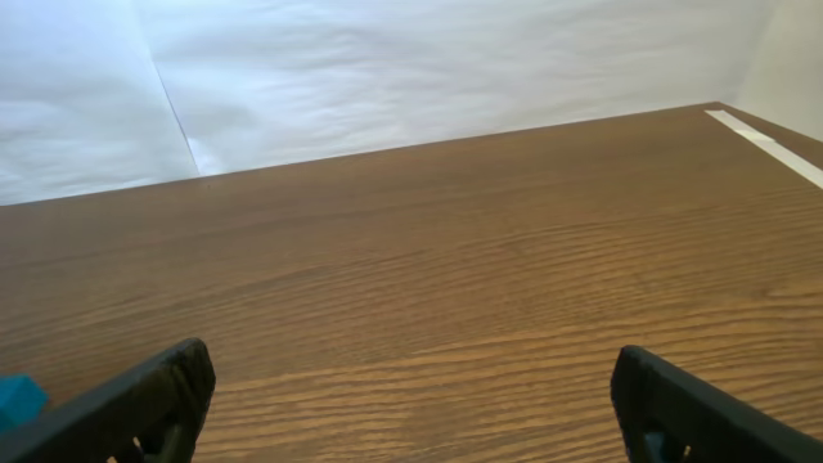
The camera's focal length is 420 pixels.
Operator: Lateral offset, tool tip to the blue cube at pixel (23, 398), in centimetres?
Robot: 27.3 to the left
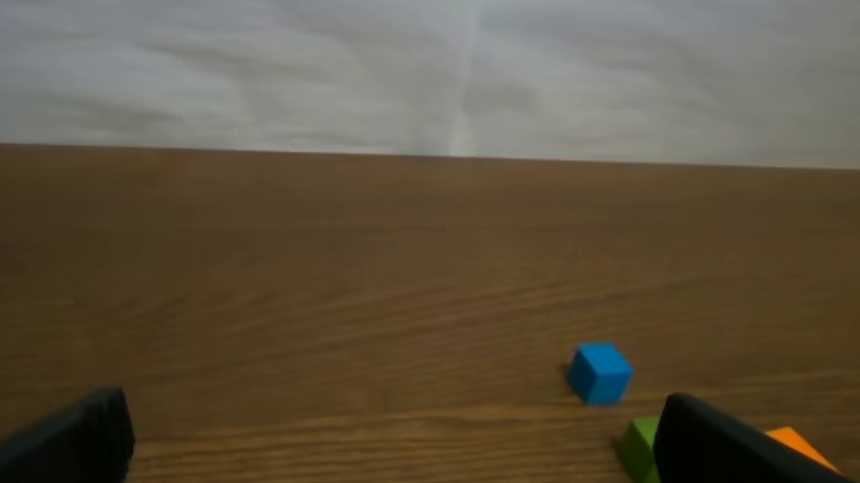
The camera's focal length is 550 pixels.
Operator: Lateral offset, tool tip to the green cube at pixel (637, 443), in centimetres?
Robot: 13.6 to the right
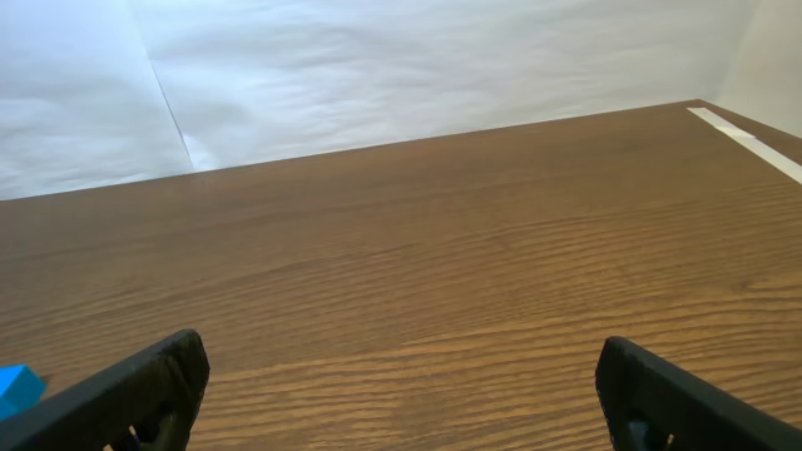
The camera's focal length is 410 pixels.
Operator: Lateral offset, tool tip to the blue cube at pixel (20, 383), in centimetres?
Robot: 27.4 to the left
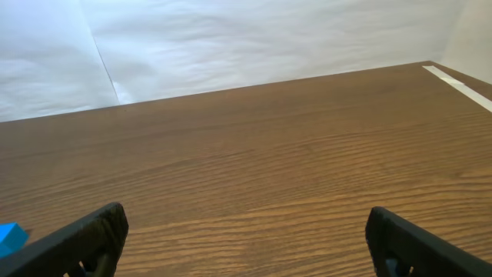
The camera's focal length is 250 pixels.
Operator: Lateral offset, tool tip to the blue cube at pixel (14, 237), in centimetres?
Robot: 27.2 to the left
